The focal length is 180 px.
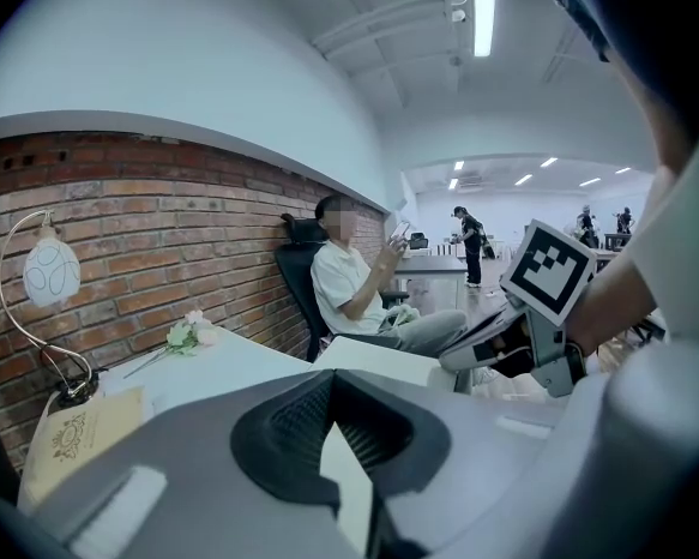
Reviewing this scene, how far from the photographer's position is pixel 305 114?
837 millimetres

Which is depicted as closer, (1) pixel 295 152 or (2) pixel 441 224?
(1) pixel 295 152

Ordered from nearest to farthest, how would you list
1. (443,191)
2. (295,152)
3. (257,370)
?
(257,370)
(295,152)
(443,191)

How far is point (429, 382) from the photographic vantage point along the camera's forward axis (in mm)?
197

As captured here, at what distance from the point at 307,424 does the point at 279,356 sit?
0.331m

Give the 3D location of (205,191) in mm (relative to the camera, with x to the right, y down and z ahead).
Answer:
(-529, -335, 514)

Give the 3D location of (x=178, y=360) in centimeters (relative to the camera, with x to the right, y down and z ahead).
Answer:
(-42.5, 20.6, 31.5)

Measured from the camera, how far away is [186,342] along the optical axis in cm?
35.7

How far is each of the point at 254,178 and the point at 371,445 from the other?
3.161 ft

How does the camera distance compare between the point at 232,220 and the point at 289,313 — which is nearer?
the point at 232,220

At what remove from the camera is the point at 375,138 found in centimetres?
222.2

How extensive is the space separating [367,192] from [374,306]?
1340 mm

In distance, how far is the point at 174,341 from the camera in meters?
0.339

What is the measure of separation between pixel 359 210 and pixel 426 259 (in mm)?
888

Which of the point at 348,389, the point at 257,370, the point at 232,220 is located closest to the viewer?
the point at 348,389

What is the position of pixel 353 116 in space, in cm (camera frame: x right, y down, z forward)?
(7.2, -170.4, 152.3)

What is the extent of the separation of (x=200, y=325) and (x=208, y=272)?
23.3 cm

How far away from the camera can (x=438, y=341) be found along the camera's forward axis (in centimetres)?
73.5

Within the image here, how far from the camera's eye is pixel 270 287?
0.809m

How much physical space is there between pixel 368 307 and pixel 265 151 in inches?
33.67

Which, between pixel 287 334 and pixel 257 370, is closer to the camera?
pixel 257 370

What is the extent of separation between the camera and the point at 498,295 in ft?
9.626

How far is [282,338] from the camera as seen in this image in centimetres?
86.6
